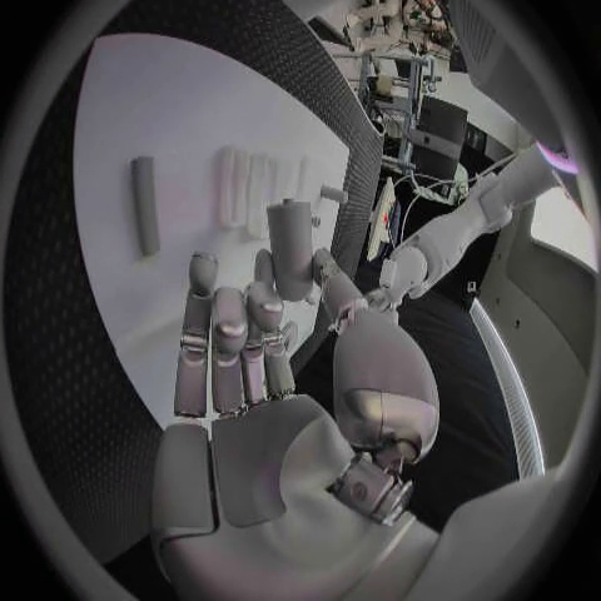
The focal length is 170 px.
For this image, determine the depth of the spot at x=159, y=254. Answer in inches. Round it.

Roughly 4 inches.

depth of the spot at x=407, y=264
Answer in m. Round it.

0.31 meters or so.

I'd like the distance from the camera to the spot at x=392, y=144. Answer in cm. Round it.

It's roughly 142 centimeters from the lens.

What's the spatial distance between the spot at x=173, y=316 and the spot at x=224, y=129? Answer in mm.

~134 millimeters

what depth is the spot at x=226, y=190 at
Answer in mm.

About 120 millimeters.

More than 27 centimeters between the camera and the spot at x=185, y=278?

No.

